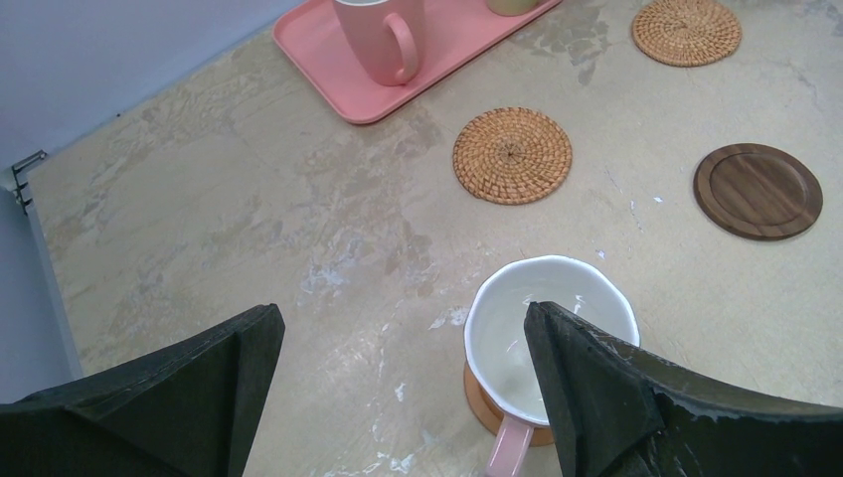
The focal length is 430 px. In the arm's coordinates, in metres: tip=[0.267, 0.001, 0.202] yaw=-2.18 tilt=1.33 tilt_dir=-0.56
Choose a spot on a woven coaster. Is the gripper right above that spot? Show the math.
Woven coaster: pixel (513, 144)
Going straight down, the gripper lands at: (462, 396)
Error right in the picture ≈ 0.056 m
Error up in the picture ≈ 0.219 m
Picture right, in the arm's axes = (cos(yaw), sin(yaw)) = (cos(-2.18), sin(-2.18)) = (-0.572, -0.820)
Picture up, in the arm's axes = (-sin(yaw), cos(yaw)) = (0.820, -0.572)
Move = error right * picture right + error up * picture up = 0.056 * (-0.572, -0.820) + 0.219 * (0.820, -0.572) = (0.148, -0.171) m
Target = tip + move = (0.267, 0.001) + (0.148, -0.171) = (0.415, -0.170) m
Length of the move = sqrt(0.148^2 + (-0.171)^2) = 0.226 m
Lined up (within 0.02 m)? 0.226 >= 0.02, so no
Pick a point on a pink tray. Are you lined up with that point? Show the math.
Pink tray: pixel (466, 29)
Going straight down, the gripper lands at: (462, 396)
Error right in the picture ≈ 0.020 m
Error up in the picture ≈ 0.386 m
Picture right, in the arm's axes = (cos(yaw), sin(yaw)) = (cos(-2.18), sin(-2.18)) = (-0.572, -0.820)
Picture up, in the arm's axes = (-sin(yaw), cos(yaw)) = (0.820, -0.572)
Move = error right * picture right + error up * picture up = 0.020 * (-0.572, -0.820) + 0.386 * (0.820, -0.572) = (0.305, -0.237) m
Target = tip + move = (0.267, 0.001) + (0.305, -0.237) = (0.572, -0.236) m
Length of the move = sqrt(0.305^2 + (-0.237)^2) = 0.386 m
Lined up (within 0.02 m)? 0.386 >= 0.02, so no
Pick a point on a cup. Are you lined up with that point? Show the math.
Cup: pixel (382, 24)
Going straight down, the gripper lands at: (462, 396)
Error right in the picture ≈ -0.049 m
Error up in the picture ≈ 0.294 m
Picture right, in the arm's axes = (cos(yaw), sin(yaw)) = (cos(-2.18), sin(-2.18)) = (-0.572, -0.820)
Picture up, in the arm's axes = (-sin(yaw), cos(yaw)) = (0.820, -0.572)
Move = error right * picture right + error up * picture up = -0.049 * (-0.572, -0.820) + 0.294 * (0.820, -0.572) = (0.269, -0.128) m
Target = tip + move = (0.267, 0.001) + (0.269, -0.128) = (0.536, -0.127) m
Length of the move = sqrt(0.269^2 + (-0.128)^2) = 0.298 m
Lined up (within 0.02 m)? 0.298 >= 0.02, so no
